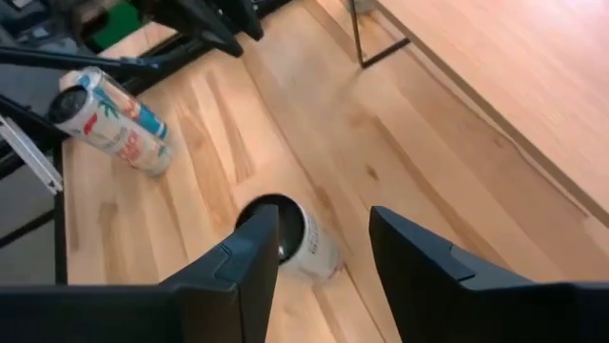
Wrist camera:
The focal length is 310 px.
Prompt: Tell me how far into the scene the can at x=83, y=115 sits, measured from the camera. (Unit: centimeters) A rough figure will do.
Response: Approximately 35 centimeters.

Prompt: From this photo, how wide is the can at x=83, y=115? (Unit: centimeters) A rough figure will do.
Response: About 5 centimeters.

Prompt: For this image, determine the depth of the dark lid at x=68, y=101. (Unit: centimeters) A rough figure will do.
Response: 36 centimeters, roughly.

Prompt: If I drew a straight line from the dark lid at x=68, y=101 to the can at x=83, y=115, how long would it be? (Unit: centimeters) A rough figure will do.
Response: Looks like 3 centimeters.

